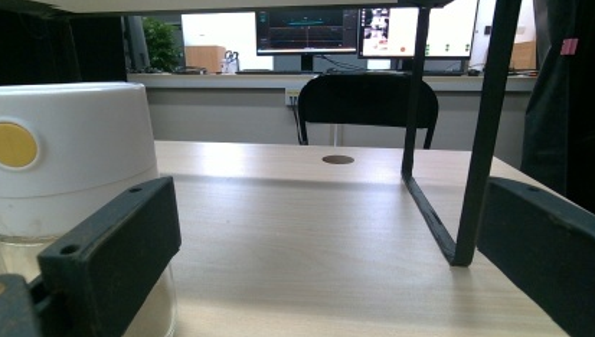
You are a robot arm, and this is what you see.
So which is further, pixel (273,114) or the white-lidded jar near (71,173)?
pixel (273,114)
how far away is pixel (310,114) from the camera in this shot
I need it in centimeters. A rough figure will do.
101
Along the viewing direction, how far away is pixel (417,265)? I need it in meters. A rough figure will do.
0.25
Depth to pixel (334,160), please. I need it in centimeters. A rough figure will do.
50
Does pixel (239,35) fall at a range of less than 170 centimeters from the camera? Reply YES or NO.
NO
